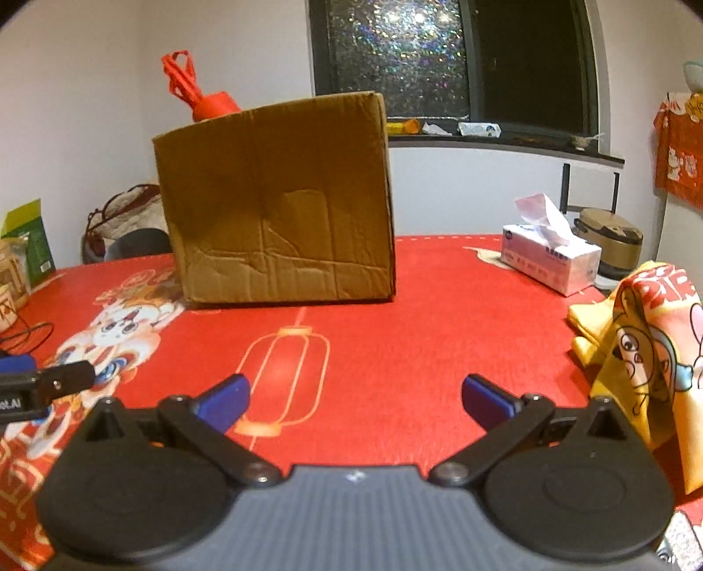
<question>what depth is the spot at 446,99 at
Answer in cm. Roughly is fine. Just the number.</question>
<answer>118</answer>
<question>What's the range from the camera to the spot at 162,82, in cm? Roughly is fine. Just the number.</question>
<answer>106</answer>
<question>Along the viewing direction, how far away is the spot at 366,46, in cm? Roughly is fine. Just the number.</question>
<answer>108</answer>
<question>Estimate the camera's range to the spot at 529,67. Answer in cm. Roughly is fine. Just the number.</question>
<answer>104</answer>
<question>camera to the spot at 492,203 distance pls
Answer in cm. Roughly is fine. Just the number.</question>
<answer>126</answer>
<question>What's the distance to the spot at 454,221 from the camera position, in cm? Roughly is fine. Just the number.</question>
<answer>131</answer>
<question>Please give distance of the spot at 366,46 from the spot at 446,99. Answer in cm. Roughly is fine. Just the number.</question>
<answer>42</answer>
<question>Judging from the image, how far is the spot at 162,82 from the spot at 565,147, in cm? Roughly is fine. Just the number.</question>
<answer>187</answer>
